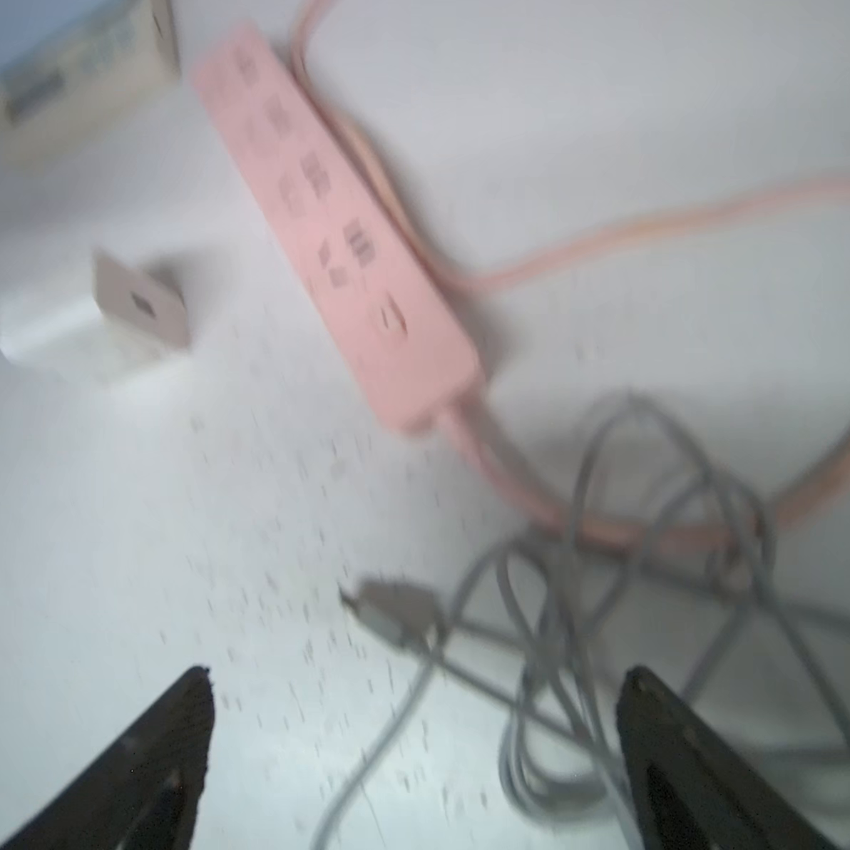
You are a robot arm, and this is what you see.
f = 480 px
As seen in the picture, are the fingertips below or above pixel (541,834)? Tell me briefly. The fingertips appear above pixel (541,834) in the picture.
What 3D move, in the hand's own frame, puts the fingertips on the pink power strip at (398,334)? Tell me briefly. About 7 mm left, 31 mm up and 118 mm forward.
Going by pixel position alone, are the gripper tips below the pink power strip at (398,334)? Yes.
